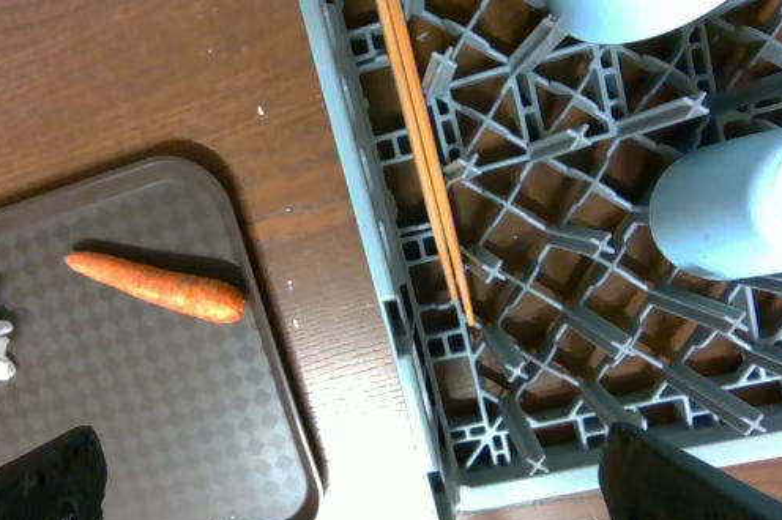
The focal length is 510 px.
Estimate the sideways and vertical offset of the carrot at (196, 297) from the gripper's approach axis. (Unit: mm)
left by 100 millimetres, then down by 83 millimetres
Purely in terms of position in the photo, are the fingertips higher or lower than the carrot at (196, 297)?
lower
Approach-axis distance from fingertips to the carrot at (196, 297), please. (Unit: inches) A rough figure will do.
approx. 9 inches
